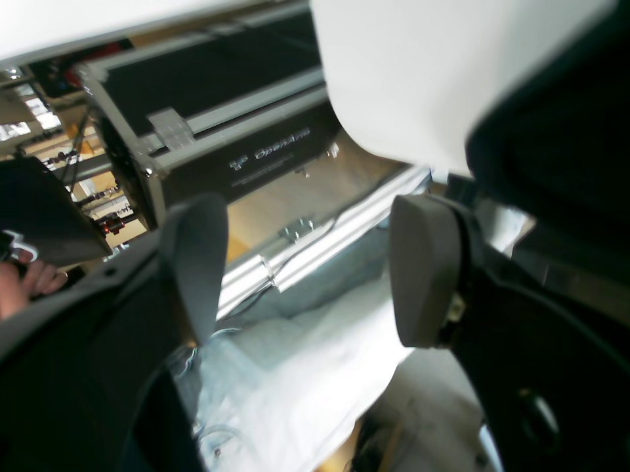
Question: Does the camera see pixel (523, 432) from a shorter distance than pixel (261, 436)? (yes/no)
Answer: yes

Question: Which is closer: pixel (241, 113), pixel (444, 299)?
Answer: pixel (444, 299)

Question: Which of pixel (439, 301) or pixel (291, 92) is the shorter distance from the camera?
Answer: pixel (439, 301)

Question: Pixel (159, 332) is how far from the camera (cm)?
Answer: 8.4cm

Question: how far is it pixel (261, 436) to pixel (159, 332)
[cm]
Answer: 46.0cm

